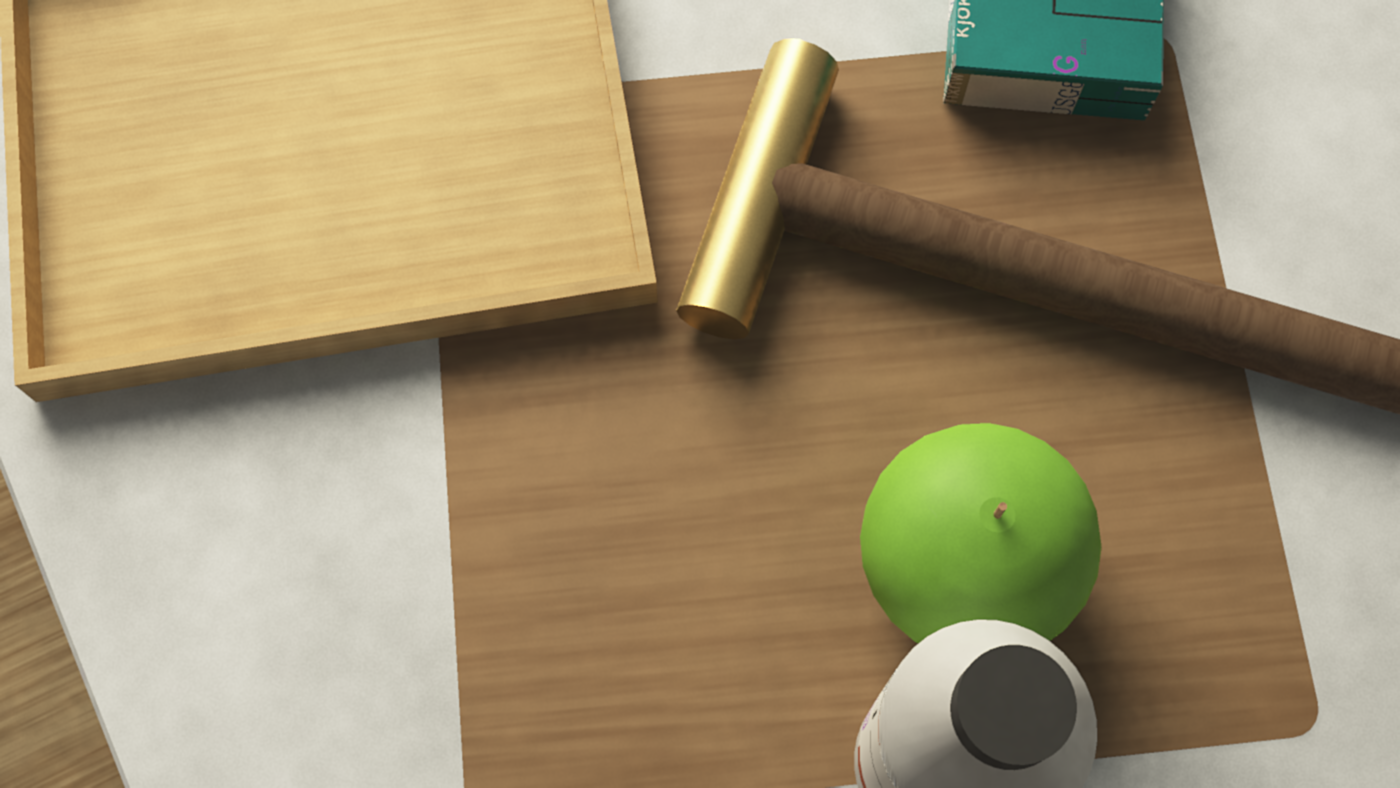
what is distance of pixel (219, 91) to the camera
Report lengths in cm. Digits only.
62.7

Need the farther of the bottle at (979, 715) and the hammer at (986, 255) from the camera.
hammer

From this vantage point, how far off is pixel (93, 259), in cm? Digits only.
60.5

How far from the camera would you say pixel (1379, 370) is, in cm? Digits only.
56.6

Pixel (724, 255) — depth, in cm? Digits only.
57.9

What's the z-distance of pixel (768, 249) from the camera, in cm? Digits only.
58.6

